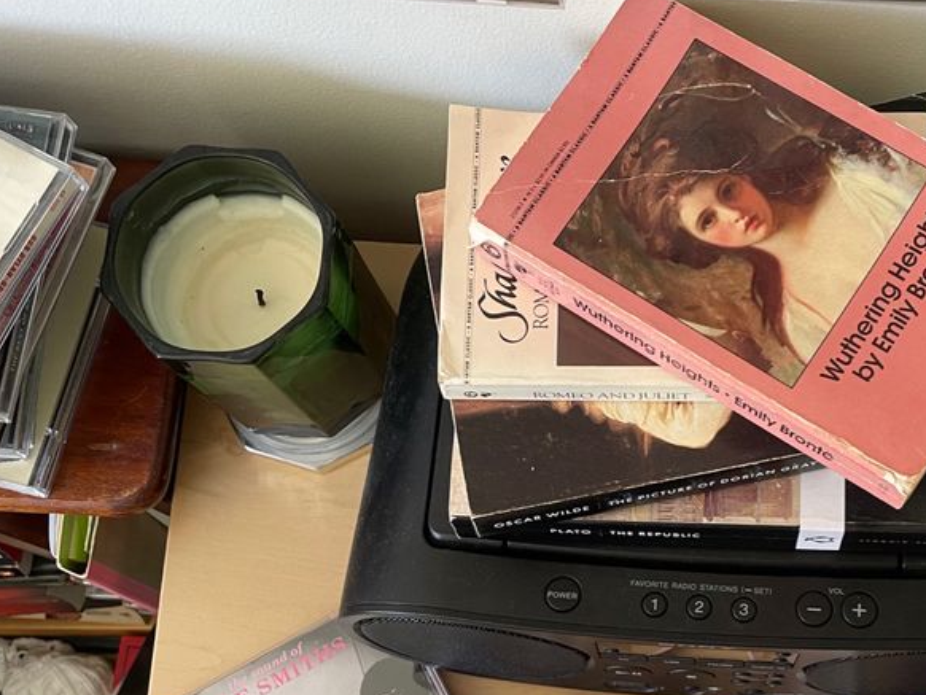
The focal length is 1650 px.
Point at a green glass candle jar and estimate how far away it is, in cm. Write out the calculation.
Pixel: (250, 290)
Opposite edges: (145, 178), (361, 411)
Apparent span = sqrt((361 - 145)^2 + (411 - 178)^2) = 318 px
Actual span ≈ 11.4 cm
Distance = focal length * actual span / apparent span = 1650 * 11.4 / 318 = 59.2 cm
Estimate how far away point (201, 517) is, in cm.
68.7
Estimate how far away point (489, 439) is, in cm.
53.7
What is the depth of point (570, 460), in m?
0.534
